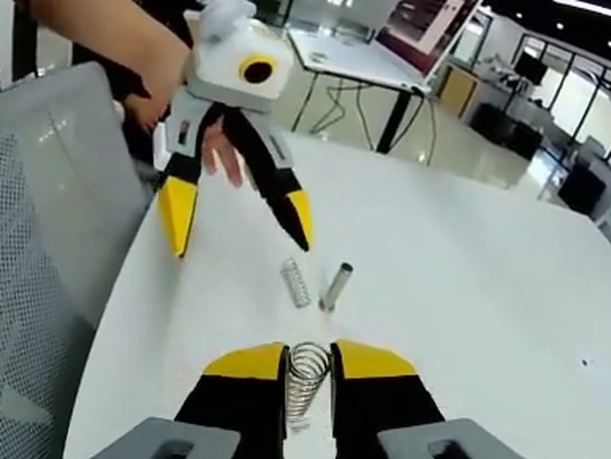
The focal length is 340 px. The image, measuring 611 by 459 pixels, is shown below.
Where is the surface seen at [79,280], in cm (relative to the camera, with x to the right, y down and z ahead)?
(-19.2, 4.9, 23.9)

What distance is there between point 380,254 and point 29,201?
1.228 feet

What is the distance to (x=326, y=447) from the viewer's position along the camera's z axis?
0.697 feet

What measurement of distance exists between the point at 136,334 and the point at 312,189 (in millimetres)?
319

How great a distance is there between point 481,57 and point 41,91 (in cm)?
635.1

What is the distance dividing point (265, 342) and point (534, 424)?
11.93 inches

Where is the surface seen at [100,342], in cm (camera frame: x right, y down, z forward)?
(-16.0, 9.3, 21.9)

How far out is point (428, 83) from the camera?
592mm

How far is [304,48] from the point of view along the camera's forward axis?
610 mm

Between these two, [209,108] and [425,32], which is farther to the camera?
[425,32]

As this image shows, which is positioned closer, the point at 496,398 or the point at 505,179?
the point at 496,398

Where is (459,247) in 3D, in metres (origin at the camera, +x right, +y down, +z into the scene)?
(0.235, 0.031, 0.475)

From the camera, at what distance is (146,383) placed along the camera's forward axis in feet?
0.69

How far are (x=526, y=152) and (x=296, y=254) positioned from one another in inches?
210.20

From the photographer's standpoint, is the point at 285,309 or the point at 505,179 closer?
the point at 285,309

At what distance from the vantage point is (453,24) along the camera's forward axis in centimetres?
53.3

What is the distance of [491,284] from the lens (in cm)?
42.6

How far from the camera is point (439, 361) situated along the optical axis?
0.30 meters

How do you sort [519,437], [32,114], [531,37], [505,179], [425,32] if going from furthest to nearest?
[531,37] → [505,179] → [425,32] → [519,437] → [32,114]

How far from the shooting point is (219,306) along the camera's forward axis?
0.29 meters

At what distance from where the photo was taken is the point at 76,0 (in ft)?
0.62

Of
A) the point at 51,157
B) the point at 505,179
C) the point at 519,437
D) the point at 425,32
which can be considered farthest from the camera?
the point at 505,179

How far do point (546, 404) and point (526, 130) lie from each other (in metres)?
5.24
